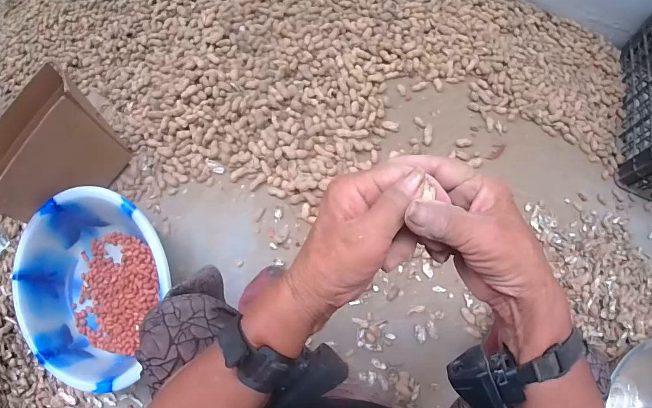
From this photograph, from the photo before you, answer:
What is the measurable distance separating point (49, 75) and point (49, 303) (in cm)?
45.5

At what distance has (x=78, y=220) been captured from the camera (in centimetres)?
70.2

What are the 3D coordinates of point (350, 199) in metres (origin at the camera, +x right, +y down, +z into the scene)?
(0.016, -0.003, 0.251)

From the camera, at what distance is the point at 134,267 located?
0.700 meters

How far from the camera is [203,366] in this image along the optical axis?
25.8 centimetres

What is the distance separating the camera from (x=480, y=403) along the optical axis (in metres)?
0.246

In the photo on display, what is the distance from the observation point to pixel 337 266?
0.778 ft

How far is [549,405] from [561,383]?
2.0 cm

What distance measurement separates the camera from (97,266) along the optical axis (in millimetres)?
709

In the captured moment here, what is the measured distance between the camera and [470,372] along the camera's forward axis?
24.4cm

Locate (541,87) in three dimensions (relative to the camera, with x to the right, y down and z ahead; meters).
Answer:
(0.492, -0.261, 0.786)

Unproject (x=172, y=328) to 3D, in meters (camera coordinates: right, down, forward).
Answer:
(-0.127, 0.104, 0.298)

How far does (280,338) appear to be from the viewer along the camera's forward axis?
0.250 m

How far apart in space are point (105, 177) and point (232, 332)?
62.4 centimetres

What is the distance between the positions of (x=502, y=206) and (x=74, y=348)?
2.560 ft

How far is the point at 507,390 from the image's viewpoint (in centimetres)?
23.8

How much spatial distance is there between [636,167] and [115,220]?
43.00 inches
